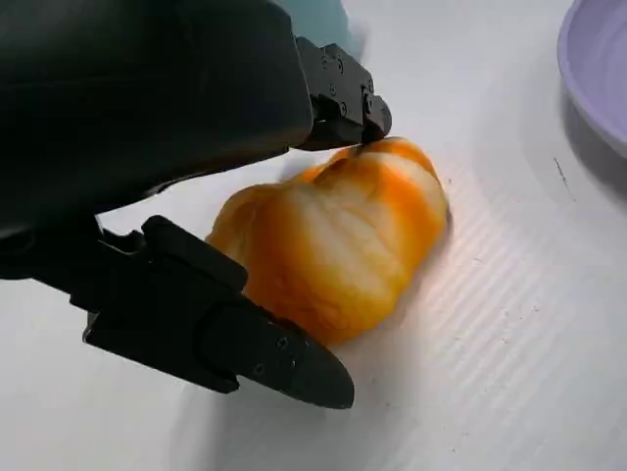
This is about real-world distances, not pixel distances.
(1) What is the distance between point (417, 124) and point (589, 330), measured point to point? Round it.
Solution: 5 in
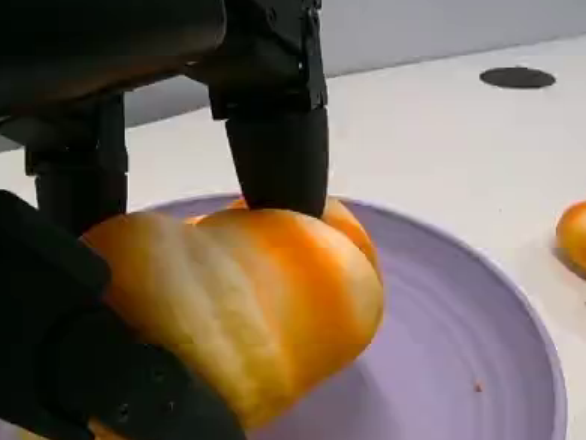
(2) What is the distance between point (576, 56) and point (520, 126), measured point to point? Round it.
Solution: 6 in
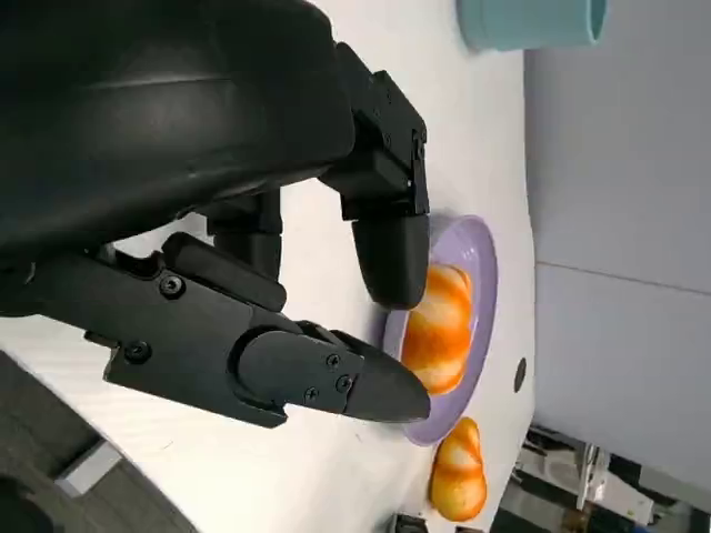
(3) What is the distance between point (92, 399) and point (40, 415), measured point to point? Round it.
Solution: 37 in
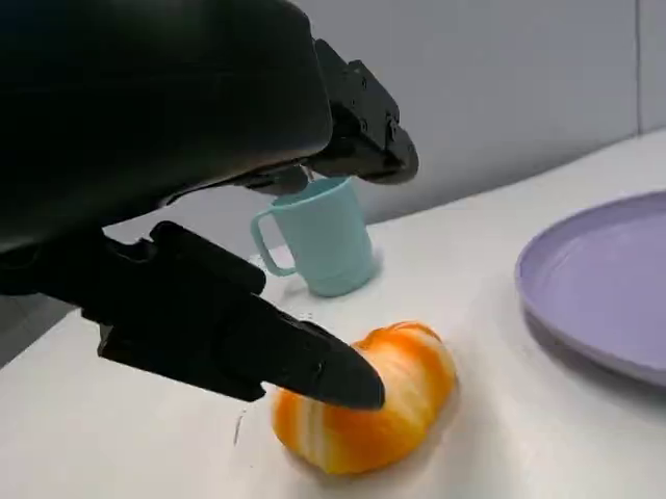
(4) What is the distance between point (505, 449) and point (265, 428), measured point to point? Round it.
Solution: 6 in
